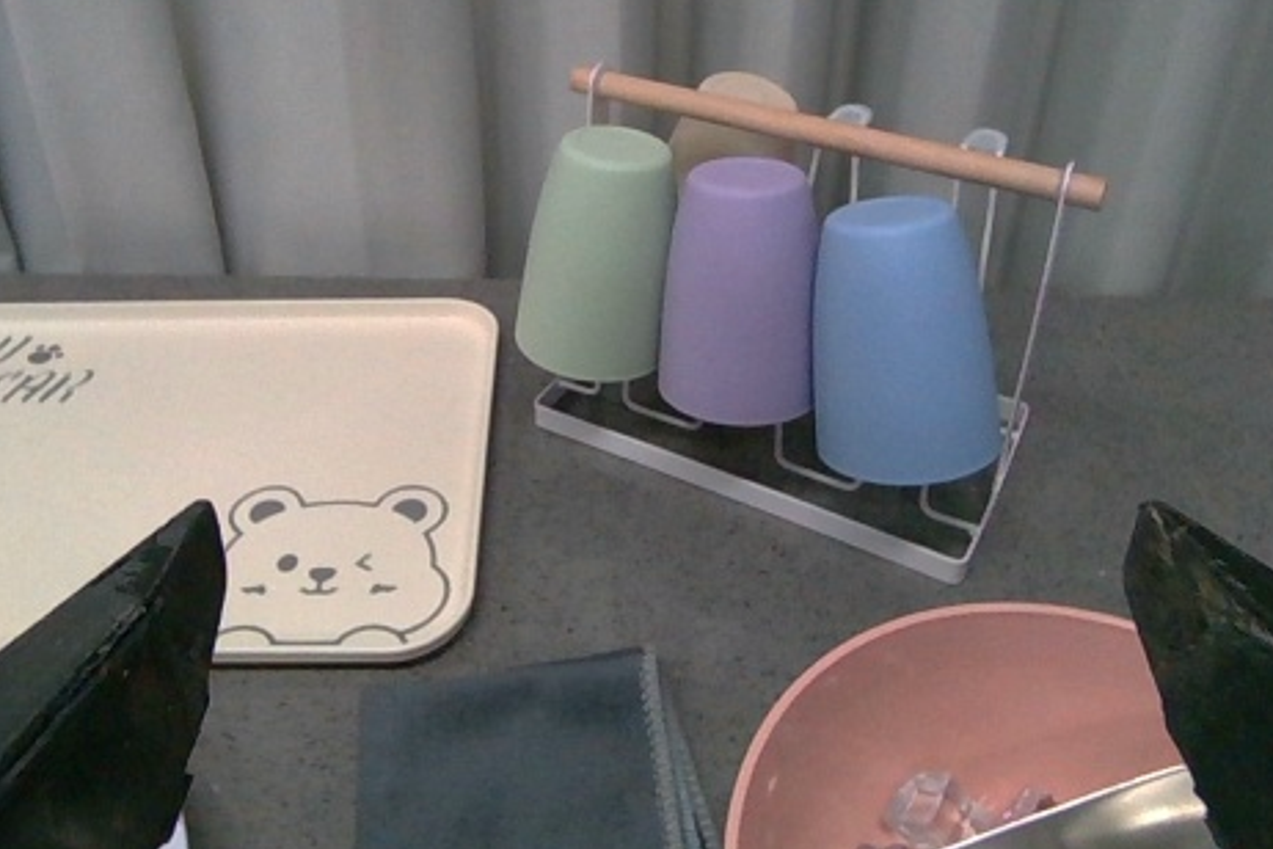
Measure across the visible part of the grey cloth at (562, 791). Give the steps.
Real span ~ 12.2 cm
Endpoints: (359, 791), (698, 791)
Span in the image = 698 - 359 = 339 px
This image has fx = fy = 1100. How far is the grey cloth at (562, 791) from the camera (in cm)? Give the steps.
Depth = focal length * real span / span in the image = 1100 * 12.2 / 339 = 39.6 cm
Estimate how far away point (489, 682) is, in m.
0.429
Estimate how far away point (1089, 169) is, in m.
0.695
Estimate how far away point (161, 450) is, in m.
0.574
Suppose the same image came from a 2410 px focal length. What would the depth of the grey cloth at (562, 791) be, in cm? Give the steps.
Depth = focal length * real span / span in the image = 2410 * 12.2 / 339 = 86.7 cm
